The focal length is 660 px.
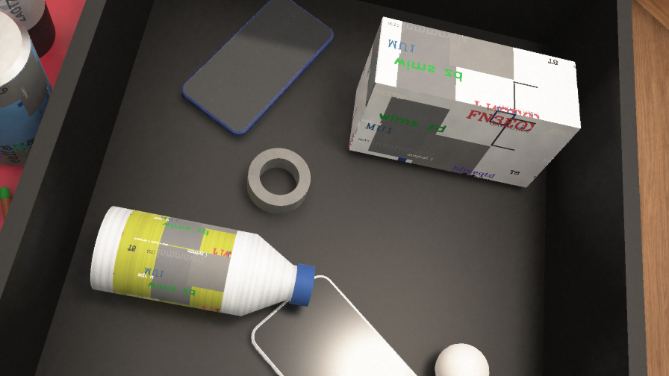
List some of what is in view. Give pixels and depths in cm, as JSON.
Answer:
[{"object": "box", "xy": [463, 104], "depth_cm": 48.6}, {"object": "bottle", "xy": [193, 265], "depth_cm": 44.6}, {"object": "phone", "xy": [257, 66], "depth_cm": 57.2}]

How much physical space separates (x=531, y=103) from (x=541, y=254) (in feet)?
0.458

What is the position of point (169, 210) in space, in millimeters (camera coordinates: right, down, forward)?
(-131, 17, 518)

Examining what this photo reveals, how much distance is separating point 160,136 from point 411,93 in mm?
210

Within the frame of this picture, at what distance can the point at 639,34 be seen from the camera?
6.165 feet

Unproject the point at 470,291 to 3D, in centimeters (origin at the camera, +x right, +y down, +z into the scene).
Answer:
(11.2, 8.5, 53.7)

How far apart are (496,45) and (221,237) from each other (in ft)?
0.856

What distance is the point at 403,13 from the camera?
63.1 centimetres

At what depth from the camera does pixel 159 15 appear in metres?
0.583

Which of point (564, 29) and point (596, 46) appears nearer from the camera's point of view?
point (596, 46)

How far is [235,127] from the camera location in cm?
54.6

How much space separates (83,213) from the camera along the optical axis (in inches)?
19.57

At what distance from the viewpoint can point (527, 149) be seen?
525mm

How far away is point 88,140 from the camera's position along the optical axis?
1.544ft

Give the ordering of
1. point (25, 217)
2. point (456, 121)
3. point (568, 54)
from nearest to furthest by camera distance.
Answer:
point (25, 217), point (456, 121), point (568, 54)

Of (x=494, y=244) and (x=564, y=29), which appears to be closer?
(x=494, y=244)

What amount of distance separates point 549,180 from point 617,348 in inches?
7.53

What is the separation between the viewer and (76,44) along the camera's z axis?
1.404 feet
